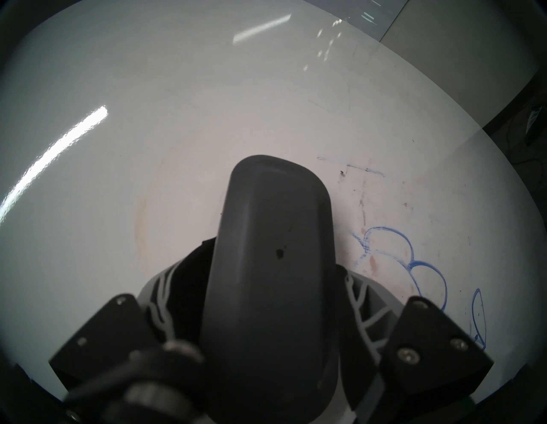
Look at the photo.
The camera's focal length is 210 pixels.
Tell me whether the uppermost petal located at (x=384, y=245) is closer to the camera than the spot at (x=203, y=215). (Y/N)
N.
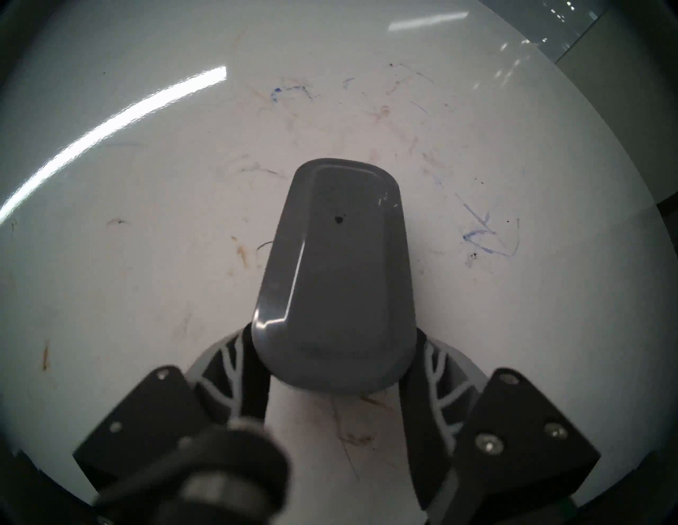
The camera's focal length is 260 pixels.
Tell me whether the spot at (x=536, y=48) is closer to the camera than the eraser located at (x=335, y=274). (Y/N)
N.
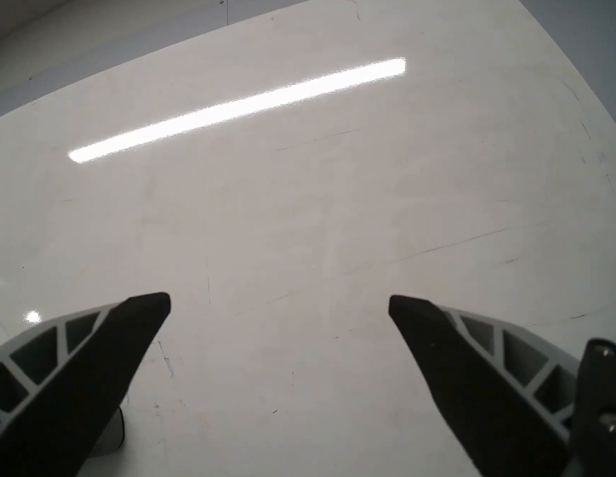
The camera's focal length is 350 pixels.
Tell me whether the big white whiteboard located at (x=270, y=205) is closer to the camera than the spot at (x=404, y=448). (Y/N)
N.
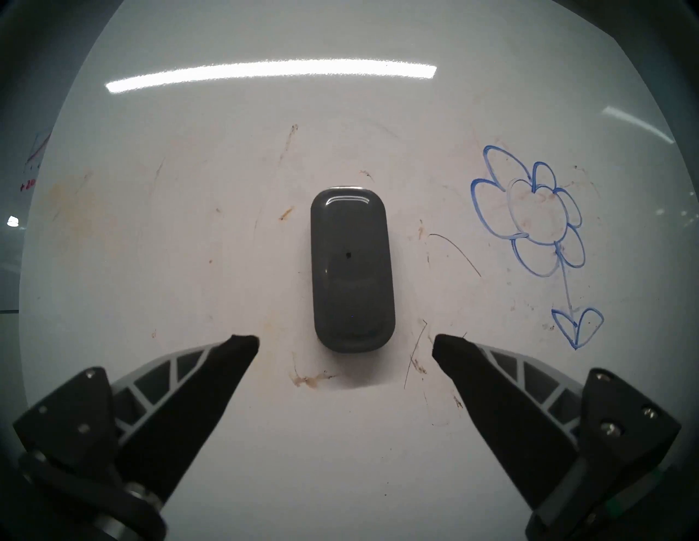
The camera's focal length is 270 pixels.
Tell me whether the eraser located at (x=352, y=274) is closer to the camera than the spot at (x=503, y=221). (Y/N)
Y.
